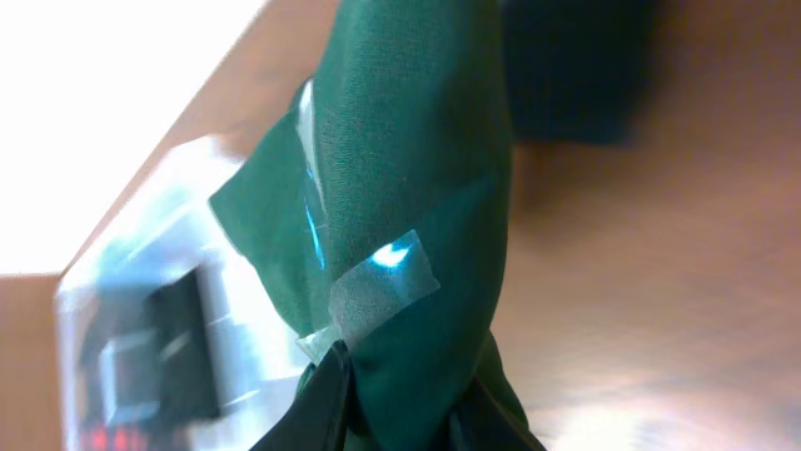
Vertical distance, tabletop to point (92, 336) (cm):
11.4
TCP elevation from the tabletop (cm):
19.8
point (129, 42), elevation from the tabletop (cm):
10.3
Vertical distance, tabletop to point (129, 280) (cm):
8.0
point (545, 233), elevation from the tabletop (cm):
0.0
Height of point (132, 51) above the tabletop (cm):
9.5
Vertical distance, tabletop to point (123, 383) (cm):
8.7
